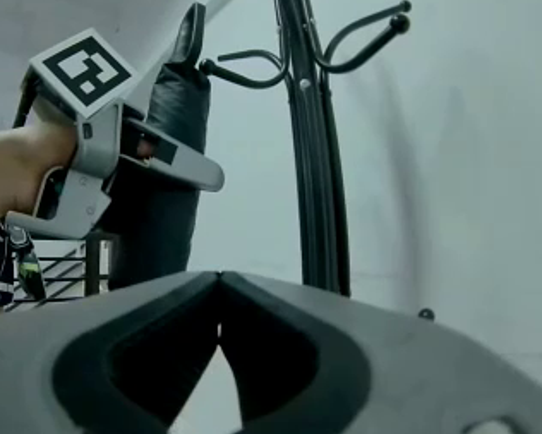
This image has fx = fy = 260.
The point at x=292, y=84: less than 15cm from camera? No
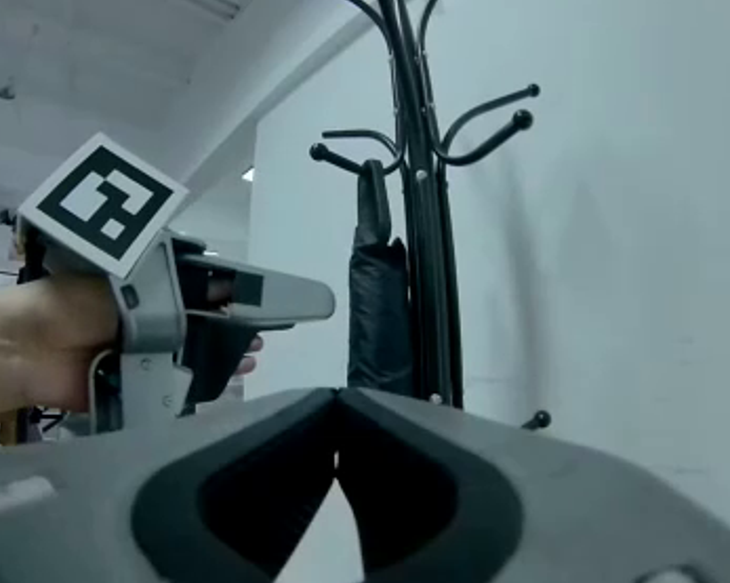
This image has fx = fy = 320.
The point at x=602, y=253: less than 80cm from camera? Yes
